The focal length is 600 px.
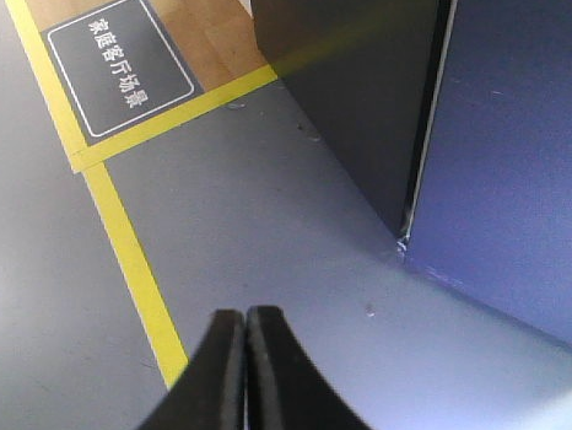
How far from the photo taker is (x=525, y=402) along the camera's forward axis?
1058 mm

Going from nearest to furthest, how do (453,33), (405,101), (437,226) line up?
(453,33), (405,101), (437,226)

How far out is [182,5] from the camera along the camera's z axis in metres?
1.525

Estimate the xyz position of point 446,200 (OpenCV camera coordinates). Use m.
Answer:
(0.233, -0.021, 0.907)

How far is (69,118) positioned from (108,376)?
0.629 m

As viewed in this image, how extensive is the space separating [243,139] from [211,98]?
5.57 inches

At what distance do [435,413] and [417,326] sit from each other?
0.486ft

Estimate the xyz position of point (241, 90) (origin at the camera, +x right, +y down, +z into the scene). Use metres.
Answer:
(-0.103, -0.287, 1.384)

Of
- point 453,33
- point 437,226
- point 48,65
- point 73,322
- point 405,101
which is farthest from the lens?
point 48,65

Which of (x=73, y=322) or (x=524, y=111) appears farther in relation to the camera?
(x=73, y=322)

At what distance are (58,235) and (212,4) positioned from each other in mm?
696

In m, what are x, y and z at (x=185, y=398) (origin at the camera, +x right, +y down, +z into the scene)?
(-0.015, 0.027, 0.089)

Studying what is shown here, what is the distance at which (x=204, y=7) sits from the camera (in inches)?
59.59

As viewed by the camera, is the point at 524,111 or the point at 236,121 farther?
the point at 236,121

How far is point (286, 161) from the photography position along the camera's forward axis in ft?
4.236

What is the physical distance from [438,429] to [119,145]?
87.2 centimetres

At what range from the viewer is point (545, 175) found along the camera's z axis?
2.460 ft

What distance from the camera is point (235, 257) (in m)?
1.209

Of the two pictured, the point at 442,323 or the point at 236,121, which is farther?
the point at 236,121

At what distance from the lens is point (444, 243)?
3.370 ft

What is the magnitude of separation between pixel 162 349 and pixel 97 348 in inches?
5.11

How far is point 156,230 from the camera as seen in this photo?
1254mm

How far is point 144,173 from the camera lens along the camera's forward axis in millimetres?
1318
